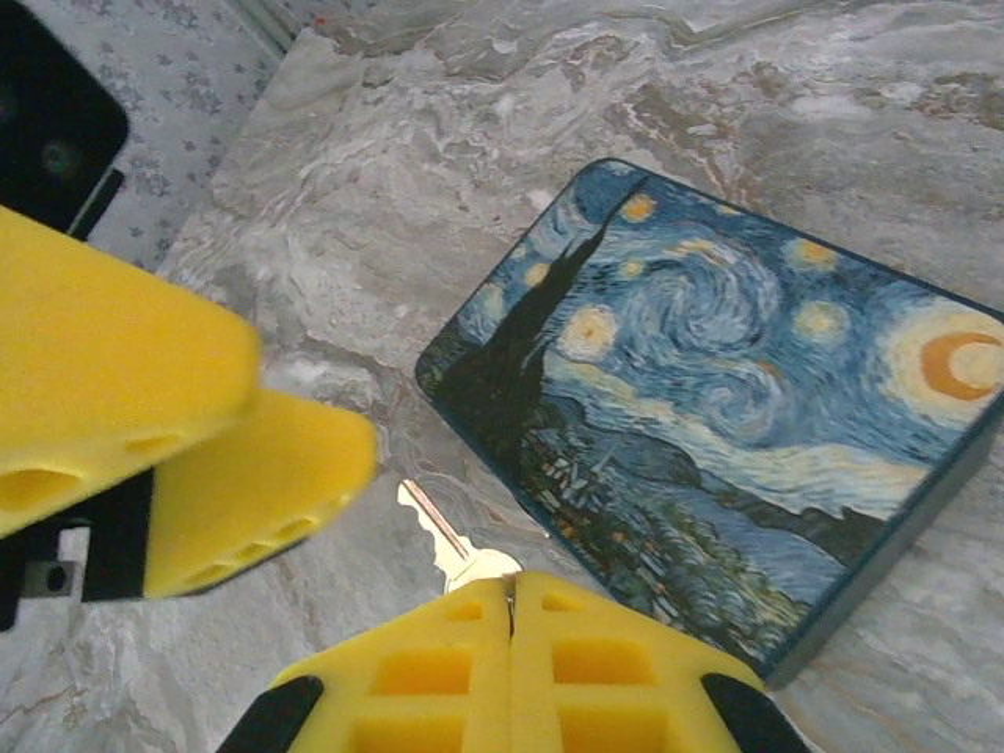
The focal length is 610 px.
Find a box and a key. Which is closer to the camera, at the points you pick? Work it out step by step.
Box: at (738, 440), depth ~ 18.2 cm
Key: at (447, 542), depth ~ 30.6 cm
Compare the depths: 18.2 < 30.6
Closer to the camera: box
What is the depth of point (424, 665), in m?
0.07
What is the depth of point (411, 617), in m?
0.08
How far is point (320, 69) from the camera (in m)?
0.62
